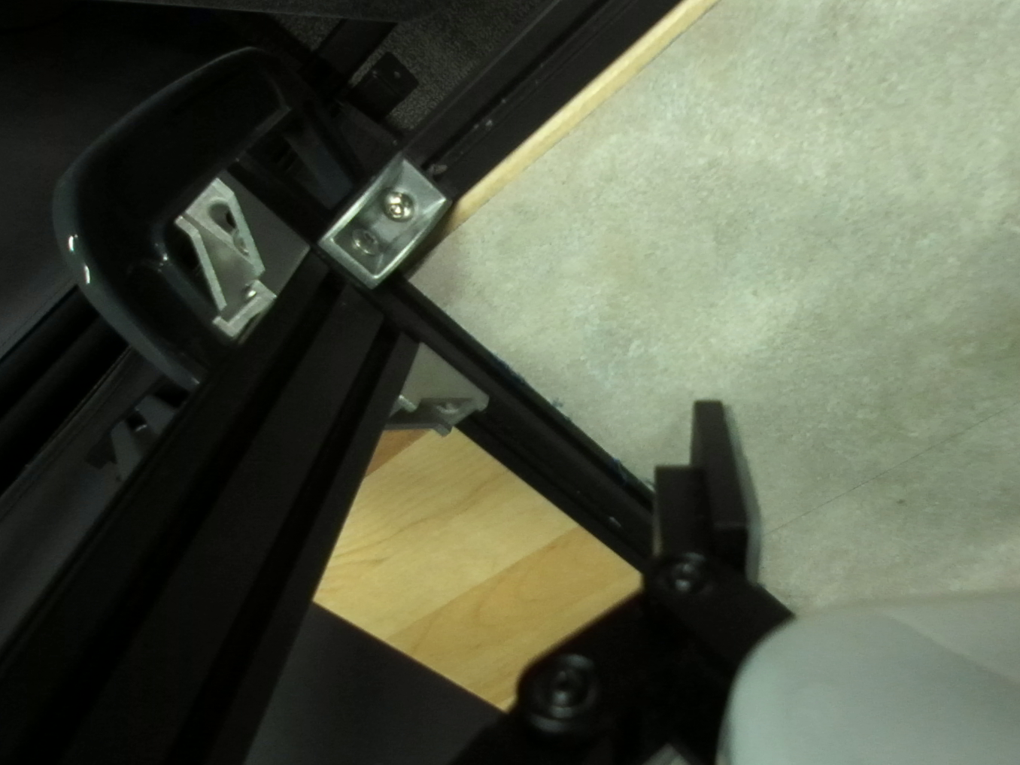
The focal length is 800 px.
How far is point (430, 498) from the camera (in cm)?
31.1
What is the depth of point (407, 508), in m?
0.32
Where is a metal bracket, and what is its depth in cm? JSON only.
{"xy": [396, 210], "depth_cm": 22.9}
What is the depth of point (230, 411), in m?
0.17
